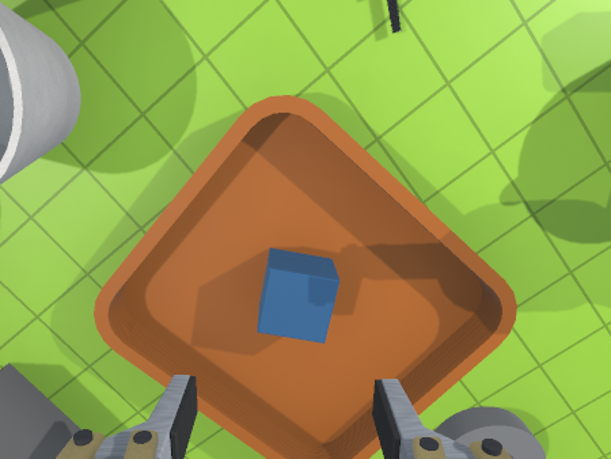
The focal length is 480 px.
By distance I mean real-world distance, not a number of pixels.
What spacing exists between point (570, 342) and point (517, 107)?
0.15 m

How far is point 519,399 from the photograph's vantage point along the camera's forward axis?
30.8 cm

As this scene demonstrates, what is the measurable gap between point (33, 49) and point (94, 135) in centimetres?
7.1

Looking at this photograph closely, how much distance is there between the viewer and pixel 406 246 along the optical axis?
27.3 cm

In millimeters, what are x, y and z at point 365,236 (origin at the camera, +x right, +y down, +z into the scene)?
(33, 5, 270)

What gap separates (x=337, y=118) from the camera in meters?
0.26

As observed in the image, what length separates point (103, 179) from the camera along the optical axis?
255 millimetres

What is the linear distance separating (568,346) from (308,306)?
172mm

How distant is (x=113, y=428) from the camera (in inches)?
11.64

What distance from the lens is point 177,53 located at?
24.2 cm

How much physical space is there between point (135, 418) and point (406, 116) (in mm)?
247

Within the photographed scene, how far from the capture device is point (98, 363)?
0.28 m

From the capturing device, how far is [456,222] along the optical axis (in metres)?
0.27

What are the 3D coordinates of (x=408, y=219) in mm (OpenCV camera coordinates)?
(56, -5, 269)
